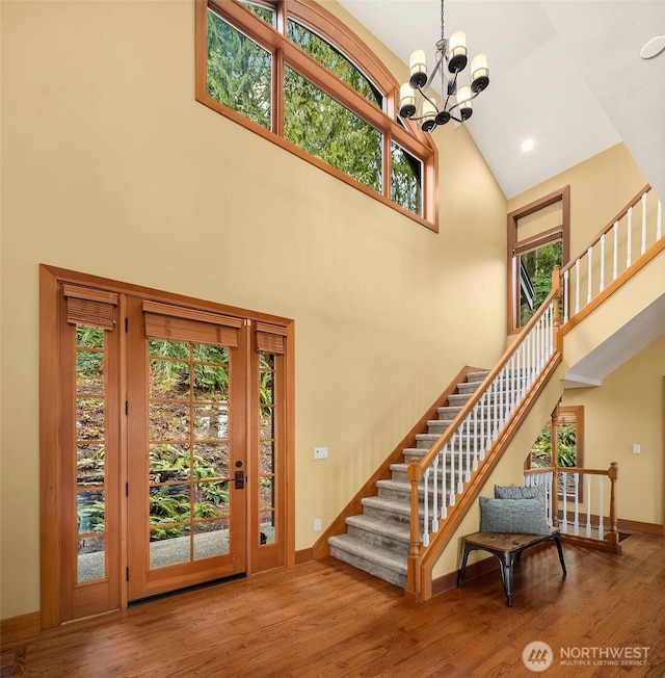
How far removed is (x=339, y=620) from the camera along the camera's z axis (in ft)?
9.99

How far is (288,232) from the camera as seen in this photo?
172 inches

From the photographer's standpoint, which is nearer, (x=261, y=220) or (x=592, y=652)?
(x=592, y=652)

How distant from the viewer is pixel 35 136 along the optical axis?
2969mm

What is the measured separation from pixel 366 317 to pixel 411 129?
9.74 ft

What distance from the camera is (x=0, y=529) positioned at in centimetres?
267

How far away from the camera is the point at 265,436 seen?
410cm

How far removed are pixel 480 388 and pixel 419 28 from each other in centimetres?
473

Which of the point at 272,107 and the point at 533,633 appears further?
the point at 272,107

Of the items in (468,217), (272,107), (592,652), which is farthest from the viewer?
(468,217)

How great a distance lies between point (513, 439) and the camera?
4324mm

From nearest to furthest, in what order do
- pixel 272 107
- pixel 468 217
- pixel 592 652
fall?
pixel 592 652, pixel 272 107, pixel 468 217

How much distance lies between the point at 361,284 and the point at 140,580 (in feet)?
11.5

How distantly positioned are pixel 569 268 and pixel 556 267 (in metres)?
0.29

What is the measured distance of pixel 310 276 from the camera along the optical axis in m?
4.52

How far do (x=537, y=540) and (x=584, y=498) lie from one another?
10.9ft

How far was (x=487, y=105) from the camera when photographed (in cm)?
661

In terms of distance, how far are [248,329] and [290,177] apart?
5.45 feet

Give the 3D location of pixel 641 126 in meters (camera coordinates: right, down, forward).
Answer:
(1.64, -1.13, 2.30)

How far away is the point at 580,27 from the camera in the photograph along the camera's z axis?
1903 millimetres

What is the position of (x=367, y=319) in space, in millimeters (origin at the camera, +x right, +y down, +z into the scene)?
(407, -225, 5059)

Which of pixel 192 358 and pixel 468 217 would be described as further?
pixel 468 217

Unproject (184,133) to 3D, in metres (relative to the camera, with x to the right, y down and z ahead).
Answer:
(-1.27, -1.76, 3.71)
